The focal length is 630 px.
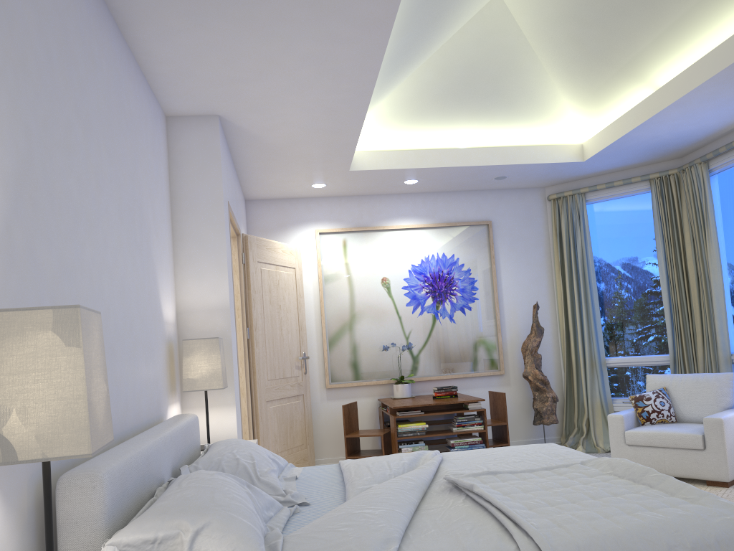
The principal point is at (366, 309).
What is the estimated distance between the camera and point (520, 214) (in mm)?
6127

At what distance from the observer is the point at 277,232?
230 inches

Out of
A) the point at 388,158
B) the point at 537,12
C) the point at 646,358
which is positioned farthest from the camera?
the point at 646,358

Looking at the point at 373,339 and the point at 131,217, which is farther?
the point at 373,339

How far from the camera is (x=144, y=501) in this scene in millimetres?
1921

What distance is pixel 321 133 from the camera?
4.18m

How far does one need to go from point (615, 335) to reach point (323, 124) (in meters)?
3.44

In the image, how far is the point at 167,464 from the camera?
2.29 m

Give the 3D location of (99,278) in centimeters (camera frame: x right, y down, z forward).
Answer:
(-92, -11, 219)

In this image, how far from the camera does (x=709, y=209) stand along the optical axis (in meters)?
5.07

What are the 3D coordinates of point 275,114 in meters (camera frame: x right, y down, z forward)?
(-0.55, -1.17, 3.80)

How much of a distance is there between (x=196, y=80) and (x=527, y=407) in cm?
420

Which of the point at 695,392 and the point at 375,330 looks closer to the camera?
the point at 695,392

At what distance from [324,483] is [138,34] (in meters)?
2.11

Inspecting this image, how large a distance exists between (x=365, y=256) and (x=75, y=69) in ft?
13.0

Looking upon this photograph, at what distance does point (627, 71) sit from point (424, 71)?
4.67ft

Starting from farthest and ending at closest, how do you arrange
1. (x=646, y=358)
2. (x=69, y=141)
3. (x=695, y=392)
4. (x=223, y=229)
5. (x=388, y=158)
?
(x=646, y=358) → (x=388, y=158) → (x=695, y=392) → (x=223, y=229) → (x=69, y=141)

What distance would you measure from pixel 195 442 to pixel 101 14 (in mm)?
1829

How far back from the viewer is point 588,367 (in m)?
5.82

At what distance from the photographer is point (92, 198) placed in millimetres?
2175

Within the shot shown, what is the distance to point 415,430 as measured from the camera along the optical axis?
4.97 m

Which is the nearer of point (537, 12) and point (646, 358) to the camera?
point (537, 12)

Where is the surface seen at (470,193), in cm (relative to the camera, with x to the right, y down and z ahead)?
(99, -111, 608)
